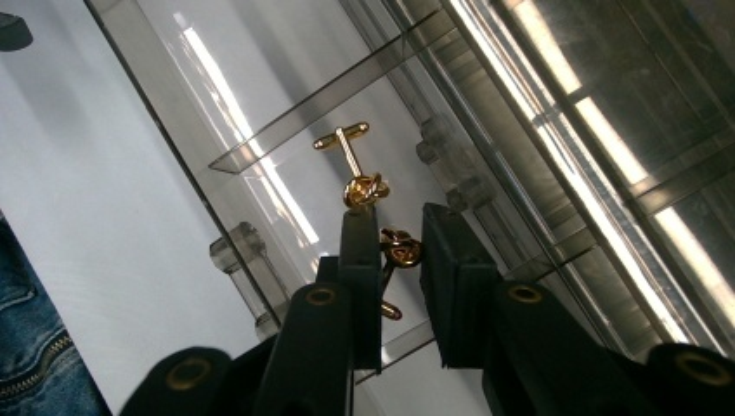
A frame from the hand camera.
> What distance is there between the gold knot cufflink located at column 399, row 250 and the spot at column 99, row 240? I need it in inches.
Around 7.1 in.
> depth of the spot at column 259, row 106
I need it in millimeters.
Around 191 mm.
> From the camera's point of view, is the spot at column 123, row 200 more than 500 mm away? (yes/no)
No.
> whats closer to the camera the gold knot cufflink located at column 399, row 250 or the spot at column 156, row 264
The gold knot cufflink located at column 399, row 250.
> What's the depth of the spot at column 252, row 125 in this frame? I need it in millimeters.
Around 191 mm.
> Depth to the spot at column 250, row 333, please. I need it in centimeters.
Around 19.0 cm.
